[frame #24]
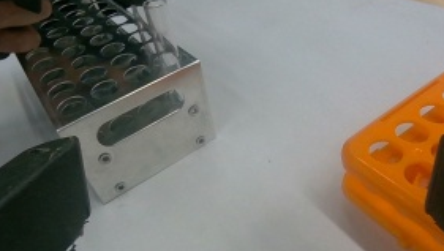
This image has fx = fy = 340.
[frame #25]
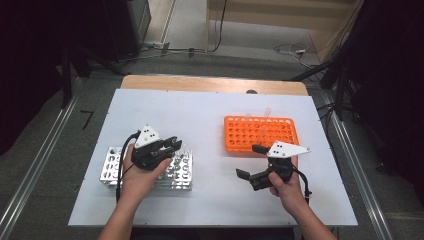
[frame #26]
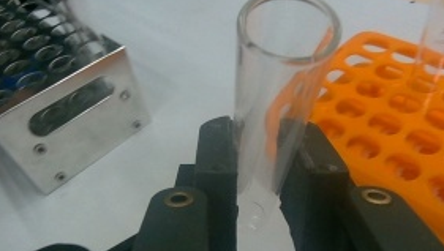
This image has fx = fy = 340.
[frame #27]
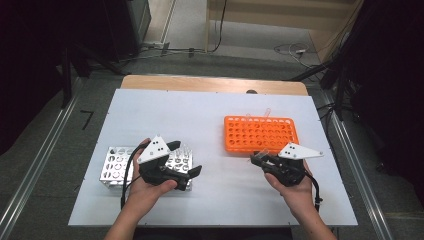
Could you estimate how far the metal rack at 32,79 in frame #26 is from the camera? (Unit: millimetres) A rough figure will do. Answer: 233
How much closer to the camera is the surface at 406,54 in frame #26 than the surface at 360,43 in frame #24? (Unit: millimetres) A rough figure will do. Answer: 112
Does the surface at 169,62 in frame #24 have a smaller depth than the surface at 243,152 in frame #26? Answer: No
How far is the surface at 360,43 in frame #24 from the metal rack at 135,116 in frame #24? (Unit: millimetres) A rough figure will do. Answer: 246
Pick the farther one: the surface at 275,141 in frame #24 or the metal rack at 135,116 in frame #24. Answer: surface at 275,141 in frame #24
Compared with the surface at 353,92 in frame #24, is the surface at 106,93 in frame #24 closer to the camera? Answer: Yes
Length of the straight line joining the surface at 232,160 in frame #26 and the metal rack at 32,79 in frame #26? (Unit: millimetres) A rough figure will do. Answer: 202
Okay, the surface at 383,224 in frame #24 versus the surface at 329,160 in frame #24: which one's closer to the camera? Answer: surface at 383,224 in frame #24
